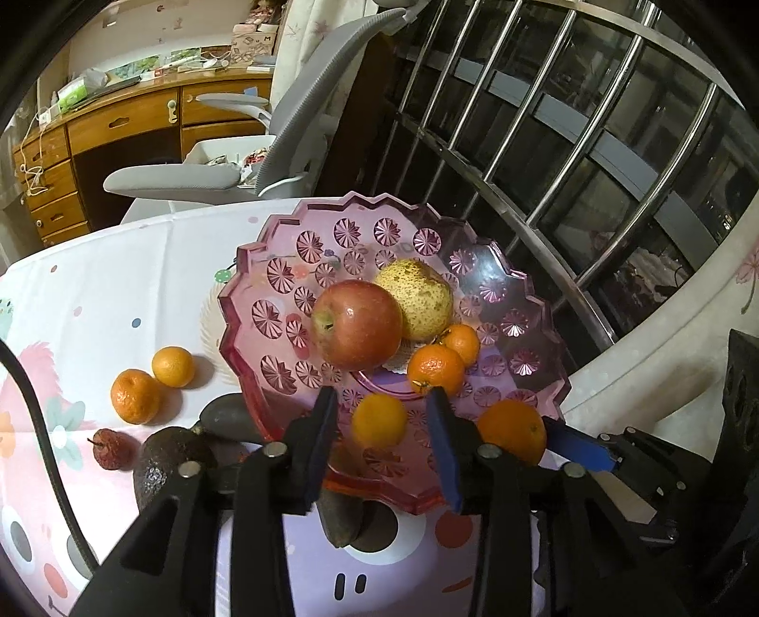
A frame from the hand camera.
Suppose a leash fixed at the camera lets a toy go as far as the red apple at most. Could the toy get to the dark avocado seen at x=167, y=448? Yes
Which way in the image should the red apple be dragged so it ends up nearer the dark avocado, right or left? Left
Pushing it toward the image centre, which direction does the dark avocado go: right or left? Right
If a portrait-mode effect kept the foreground crisp and blurred the background, which of the dark avocado or the tangerine seen at x=433, y=365 would end up sharper? The dark avocado
